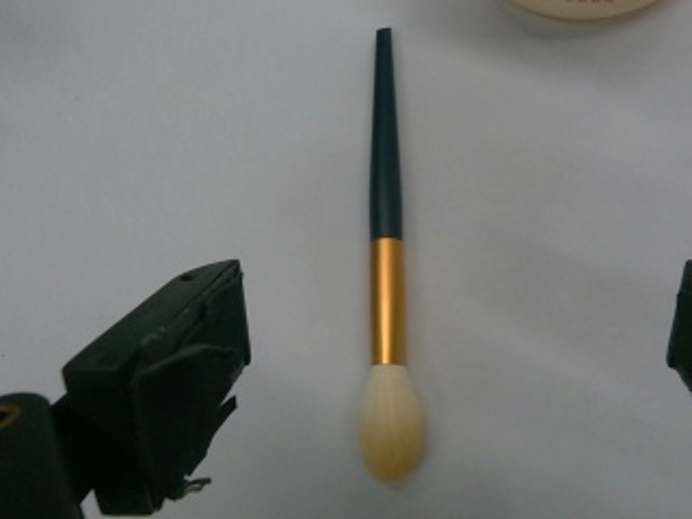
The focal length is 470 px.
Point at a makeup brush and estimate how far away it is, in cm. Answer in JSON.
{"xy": [392, 435], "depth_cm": 15.9}
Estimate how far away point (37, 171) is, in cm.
22.2
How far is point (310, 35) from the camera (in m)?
0.217
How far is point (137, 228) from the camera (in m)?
0.205
